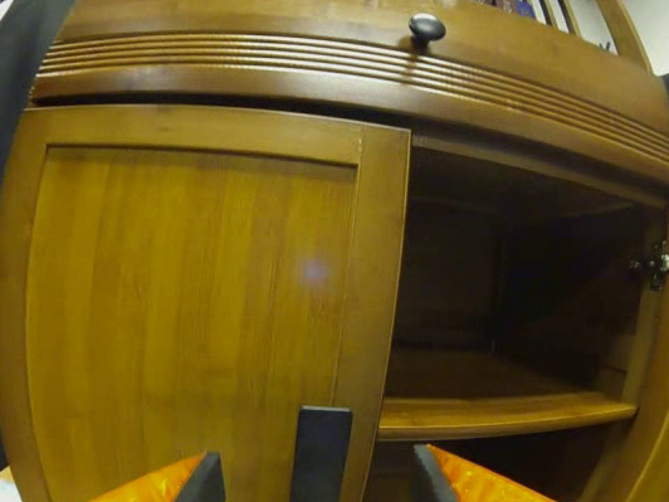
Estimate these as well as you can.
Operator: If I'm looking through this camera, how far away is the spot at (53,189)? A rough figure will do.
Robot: approx. 222 millimeters
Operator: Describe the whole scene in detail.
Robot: A brown wooden cabinet fills most of the view, with its left door panel in front and the right side open to a dark interior with a shelf. Above the doors is a band of horizontal grooves and a dark round knob. Orange and black gripper parts show along the bottom edge.
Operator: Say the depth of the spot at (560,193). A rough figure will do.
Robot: approx. 348 millimeters
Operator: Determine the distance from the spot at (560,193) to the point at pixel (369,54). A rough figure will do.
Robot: approx. 237 millimeters
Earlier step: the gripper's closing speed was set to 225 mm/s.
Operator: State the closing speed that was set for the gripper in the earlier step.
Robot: 225 mm/s
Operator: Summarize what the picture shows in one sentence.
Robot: A gripper is positioned in front of a wooden cabinet whose right side is open, showing a shelf inside.
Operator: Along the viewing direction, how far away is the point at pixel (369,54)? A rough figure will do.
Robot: approx. 249 millimeters
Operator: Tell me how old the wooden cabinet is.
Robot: The photo can't show the cabinet's age, so I can't tell.
